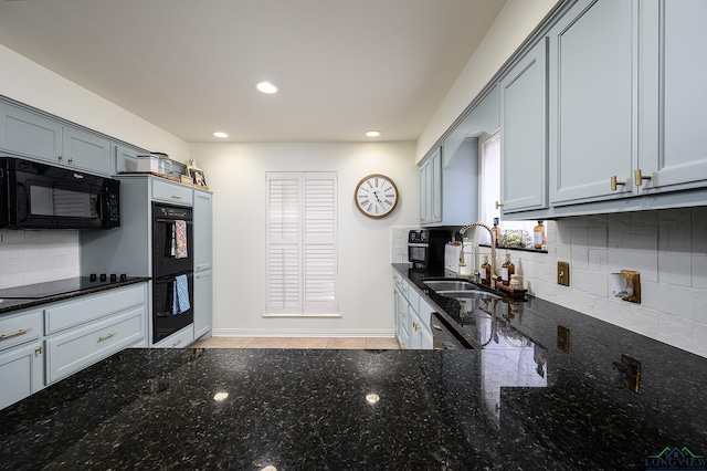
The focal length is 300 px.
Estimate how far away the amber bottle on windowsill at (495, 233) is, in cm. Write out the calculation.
Edge pixels: (495, 217), (496, 246)
Real size ≈ 22.9 cm
Size in pixels = √((496 - 495)² + (246 - 217)²) = 29 px
Depth = focal length · real size / size in pixels = 300 · 22.9 / 29 = 236.9 cm
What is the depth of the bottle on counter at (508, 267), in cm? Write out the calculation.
Edge pixels: (508, 253), (507, 285)
Real size ≈ 21.8 cm
Size in pixels = √((508 - 507)² + (285 - 253)²) = 32 px
Depth = focal length · real size / size in pixels = 300 · 21.8 / 32 = 204.4 cm
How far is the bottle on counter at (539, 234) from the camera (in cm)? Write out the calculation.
Edge pixels: (539, 220), (539, 249)
Real size ≈ 17.3 cm
Size in pixels = 249 - 220 = 29 px
Depth = focal length · real size / size in pixels = 300 · 17.3 / 29 = 179.0 cm
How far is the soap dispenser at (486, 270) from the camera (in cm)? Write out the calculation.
Edge pixels: (486, 255), (486, 285)
Real size ≈ 23.1 cm
Size in pixels = 285 - 255 = 30 px
Depth = focal length · real size / size in pixels = 300 · 23.1 / 30 = 231.0 cm
